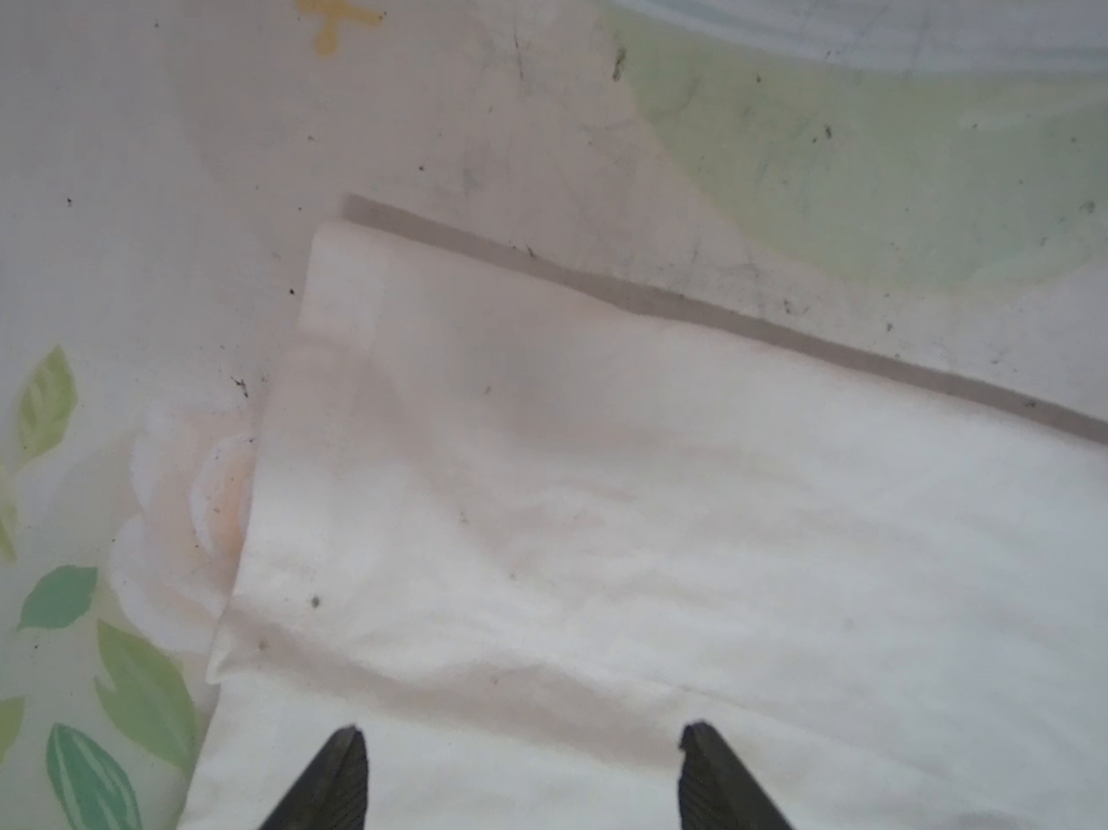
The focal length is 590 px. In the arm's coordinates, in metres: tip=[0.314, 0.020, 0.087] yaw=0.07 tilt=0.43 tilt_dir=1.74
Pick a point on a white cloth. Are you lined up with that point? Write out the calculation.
White cloth: pixel (1031, 661)
Going straight down, the gripper lands at: (533, 615)
Offset right in the image ≈ 0.139 m
Offset up in the image ≈ -0.012 m
Image right, in the arm's axes = (cos(yaw), sin(yaw)) = (cos(0.07), sin(0.07)) = (0.998, 0.070)
Image up, in the arm's axes = (-sin(yaw), cos(yaw)) = (-0.070, 0.998)
Move = offset right * image right + offset up * image up = 0.139 * (0.998, 0.070) + (-0.012) * (-0.070, 0.998) = (0.140, -0.002) m
Goal = tip + move = (0.314, 0.020) + (0.140, -0.002) = (0.454, 0.018) m
Length of the move = sqrt(0.140^2 + (-0.002)^2) = 0.140 m
Lined up (within 0.02 m)? 0.140 >= 0.02, so no
